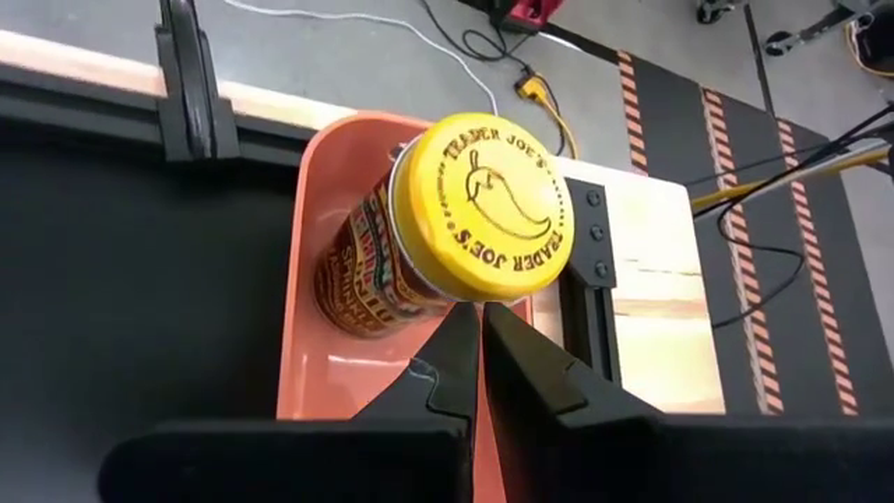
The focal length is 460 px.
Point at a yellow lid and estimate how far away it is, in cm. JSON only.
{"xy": [482, 200], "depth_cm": 11.1}
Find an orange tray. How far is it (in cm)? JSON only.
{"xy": [340, 369], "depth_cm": 18.7}
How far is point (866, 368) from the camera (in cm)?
200.0
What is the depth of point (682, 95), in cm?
188.5
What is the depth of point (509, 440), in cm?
8.1
